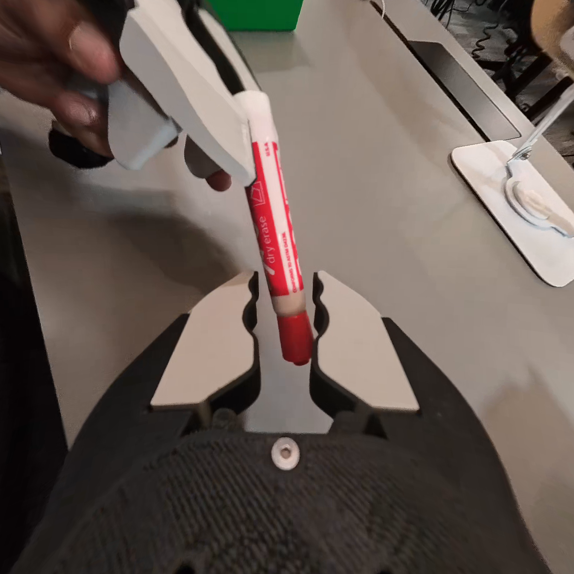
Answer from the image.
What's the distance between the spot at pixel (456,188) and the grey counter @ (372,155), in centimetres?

roughly 12.3 centimetres

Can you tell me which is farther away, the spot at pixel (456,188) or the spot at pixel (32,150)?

the spot at pixel (456,188)

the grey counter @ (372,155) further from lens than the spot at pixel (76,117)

yes

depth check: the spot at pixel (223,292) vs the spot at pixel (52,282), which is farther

the spot at pixel (52,282)

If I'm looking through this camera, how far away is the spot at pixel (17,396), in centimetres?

roughly 15.2 centimetres

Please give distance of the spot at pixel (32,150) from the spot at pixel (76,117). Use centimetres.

roughly 12.1 centimetres

